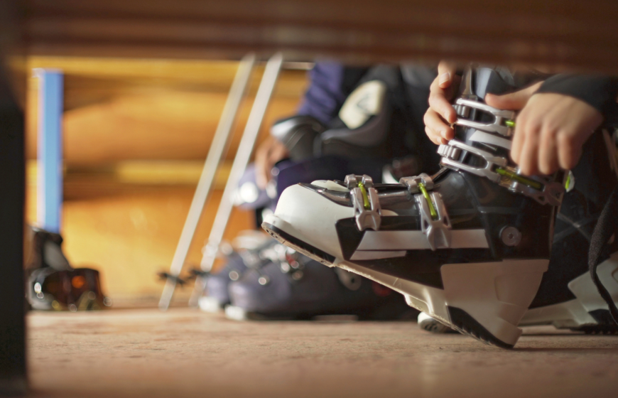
**Planning a pinch grasp on the boot sole at [456, 291]: how wide is it, in m? Digits only.**
0.067

**From the image, estimate how long the boot sole at [456, 291] really is. Use m. Digits only.**
0.302

**I'd like the real length of the ski boot buckle at [430, 211], please. Use m. Digits only.**
0.084

